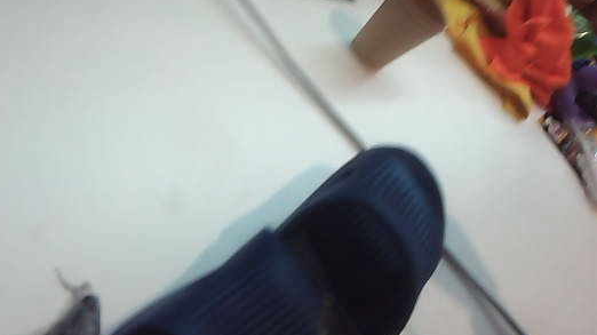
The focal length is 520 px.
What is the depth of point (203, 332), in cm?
30.6
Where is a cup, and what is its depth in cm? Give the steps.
Pixel: (408, 18)
Edge pixels: (383, 2), (412, 48)
Size in the image = √((412 - 383)² + (48 - 2)²) = 54 px
Physical size ≈ 6.5 cm
Depth = focal length × physical size / size in the image = 520 × 6.5 / 54 = 62.6 cm
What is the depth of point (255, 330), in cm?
31.6
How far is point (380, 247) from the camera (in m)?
0.35
